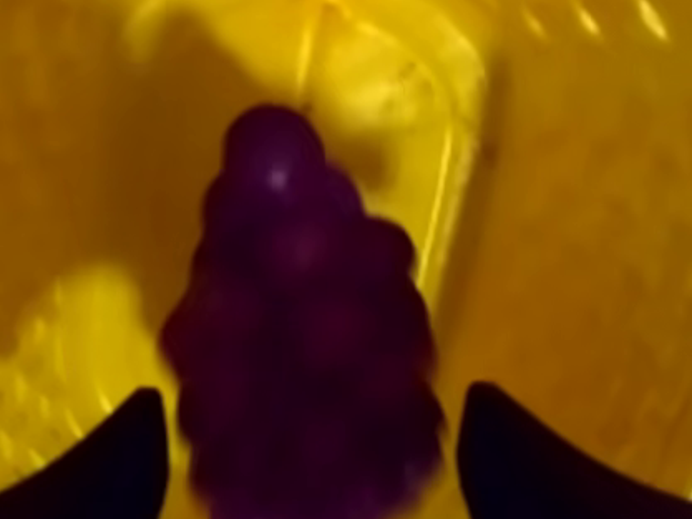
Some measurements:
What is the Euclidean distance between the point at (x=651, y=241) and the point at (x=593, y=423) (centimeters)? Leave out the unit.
5
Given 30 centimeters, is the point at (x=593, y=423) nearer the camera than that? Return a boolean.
true
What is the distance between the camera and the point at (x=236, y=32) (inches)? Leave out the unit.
7
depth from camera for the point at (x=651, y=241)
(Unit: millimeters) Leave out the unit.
145
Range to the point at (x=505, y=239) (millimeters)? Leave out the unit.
207
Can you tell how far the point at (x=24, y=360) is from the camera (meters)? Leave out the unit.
0.18
